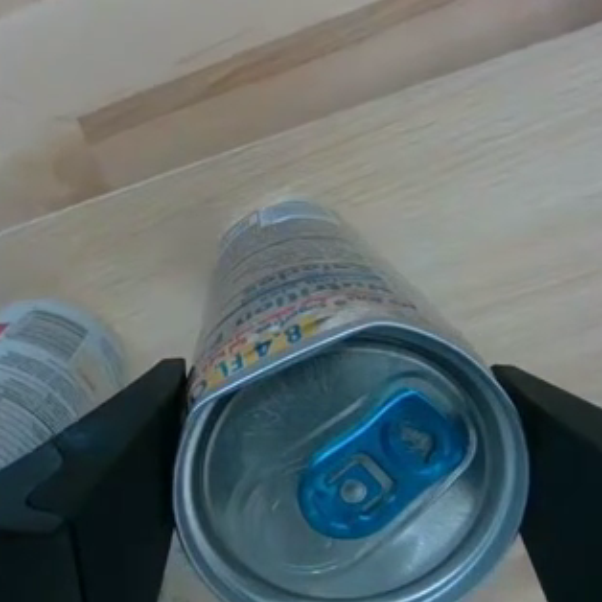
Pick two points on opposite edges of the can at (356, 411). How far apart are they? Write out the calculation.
True span ≈ 4.5 cm
Opposite edges: (191, 409), (517, 413)
Span in the image = √((517 - 191)² + (413 - 409)²) = 326 px
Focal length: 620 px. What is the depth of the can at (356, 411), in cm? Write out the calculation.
Depth = focal length · true span / span in the image = 620 · 4.5 / 326 = 8.6 cm
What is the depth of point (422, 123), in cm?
21.4
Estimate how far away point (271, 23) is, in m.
0.246
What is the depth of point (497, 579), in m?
0.320
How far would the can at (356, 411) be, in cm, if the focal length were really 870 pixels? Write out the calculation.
Depth = focal length · true span / span in the image = 870 · 4.5 / 326 = 12.0 cm
